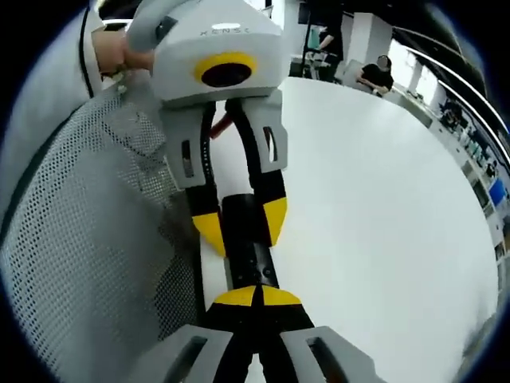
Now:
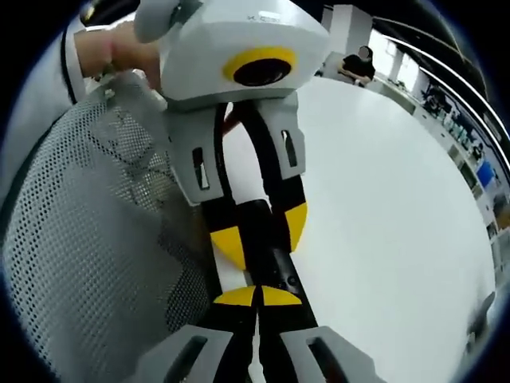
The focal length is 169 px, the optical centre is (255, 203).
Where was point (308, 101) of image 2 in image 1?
[319, 106]
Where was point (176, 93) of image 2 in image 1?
[166, 93]
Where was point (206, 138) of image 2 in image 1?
[194, 132]
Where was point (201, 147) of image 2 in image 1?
[188, 139]
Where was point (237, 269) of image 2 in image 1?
[218, 255]
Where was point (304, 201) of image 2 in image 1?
[284, 195]
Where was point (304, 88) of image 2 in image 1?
[317, 94]
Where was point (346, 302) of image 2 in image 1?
[324, 306]
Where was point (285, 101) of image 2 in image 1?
[268, 100]
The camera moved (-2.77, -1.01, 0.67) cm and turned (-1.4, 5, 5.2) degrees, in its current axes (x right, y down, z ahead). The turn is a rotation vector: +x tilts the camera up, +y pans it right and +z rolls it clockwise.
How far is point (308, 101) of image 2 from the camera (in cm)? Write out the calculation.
In image 1: (319, 106)
Lens distortion: too large to triangulate
Depth by eye: about 37.0 cm
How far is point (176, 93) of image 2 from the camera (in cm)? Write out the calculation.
In image 1: (166, 93)
Lens distortion: too large to triangulate
Depth by eye: about 6.0 cm
